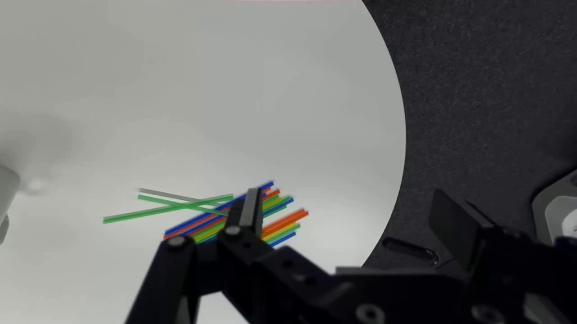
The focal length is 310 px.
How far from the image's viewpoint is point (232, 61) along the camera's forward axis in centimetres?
50.6

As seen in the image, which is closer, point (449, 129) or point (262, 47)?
point (262, 47)

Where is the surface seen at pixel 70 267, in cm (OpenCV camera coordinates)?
(-43.2, 21.5, 62.6)

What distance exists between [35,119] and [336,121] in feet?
1.653

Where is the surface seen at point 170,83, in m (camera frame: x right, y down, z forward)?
(-0.184, -0.126, 0.498)

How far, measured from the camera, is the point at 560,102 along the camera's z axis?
151.0cm

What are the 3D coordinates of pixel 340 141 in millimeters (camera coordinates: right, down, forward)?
(116, -42, 637)

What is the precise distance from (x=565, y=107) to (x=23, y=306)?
2208 millimetres

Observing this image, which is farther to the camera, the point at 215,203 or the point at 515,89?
the point at 515,89

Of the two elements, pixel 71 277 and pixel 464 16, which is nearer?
pixel 71 277

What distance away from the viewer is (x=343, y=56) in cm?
54.9

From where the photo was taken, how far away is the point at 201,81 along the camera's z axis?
50.9 cm

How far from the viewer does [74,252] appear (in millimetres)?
610

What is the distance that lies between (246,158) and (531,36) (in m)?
1.395

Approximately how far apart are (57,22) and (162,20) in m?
0.137

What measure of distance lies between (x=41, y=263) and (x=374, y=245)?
757 millimetres

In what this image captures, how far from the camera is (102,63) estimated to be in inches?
18.10

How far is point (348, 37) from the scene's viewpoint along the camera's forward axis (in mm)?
534

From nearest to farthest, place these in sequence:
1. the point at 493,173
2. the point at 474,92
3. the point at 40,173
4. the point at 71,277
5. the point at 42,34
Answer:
the point at 42,34 < the point at 40,173 < the point at 71,277 < the point at 474,92 < the point at 493,173

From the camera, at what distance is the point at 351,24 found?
0.524 meters

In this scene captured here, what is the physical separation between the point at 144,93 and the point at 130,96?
22 millimetres

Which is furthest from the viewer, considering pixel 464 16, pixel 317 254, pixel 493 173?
pixel 493 173

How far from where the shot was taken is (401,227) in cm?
170.2
